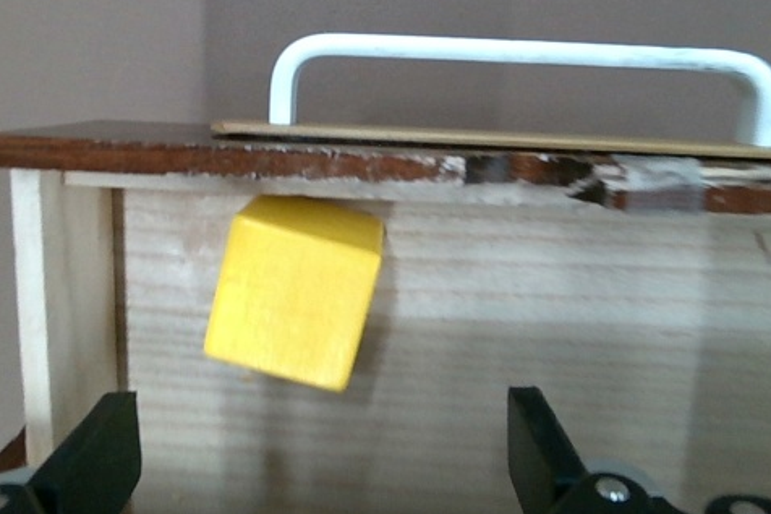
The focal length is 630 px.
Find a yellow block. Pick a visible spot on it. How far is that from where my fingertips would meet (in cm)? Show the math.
Where the fingertips would meet: at (324, 401), depth: about 16.4 cm
Yellow block: at (302, 255), depth: about 19.8 cm
Ahead = object depth - fingertip depth = 19.8 - 16.4 = 3.4 cm
Right of the fingertips: about -0.9 cm
Down from the fingertips: about -3.4 cm
Total distance = sqrt(ahead^2 + right^2 + down^2) = sqrt(3.4^2 + (-0.9)^2 + (-3.4)^2) = 4.9 cm
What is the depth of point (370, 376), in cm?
25.7
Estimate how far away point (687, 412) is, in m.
0.254
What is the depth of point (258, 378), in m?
0.259
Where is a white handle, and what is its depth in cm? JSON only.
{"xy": [762, 112], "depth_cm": 20.0}
